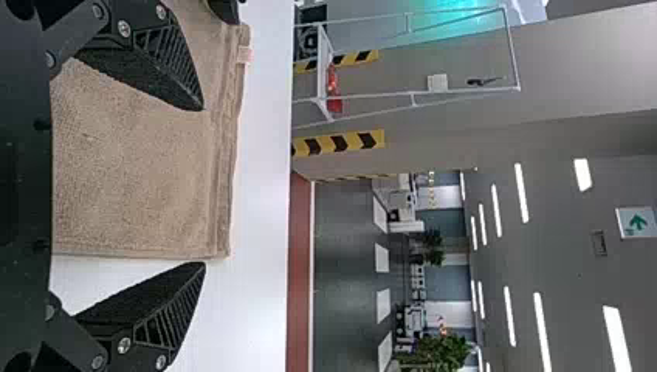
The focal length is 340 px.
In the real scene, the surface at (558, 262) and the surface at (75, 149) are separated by 18 feet, point to point.
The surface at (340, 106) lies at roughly 7 feet from the camera.
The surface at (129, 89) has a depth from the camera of 1 foot.
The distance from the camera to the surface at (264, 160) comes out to 2 feet.
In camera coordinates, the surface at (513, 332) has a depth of 24 feet.
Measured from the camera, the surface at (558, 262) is 15 feet away.
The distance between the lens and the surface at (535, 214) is 18 feet.
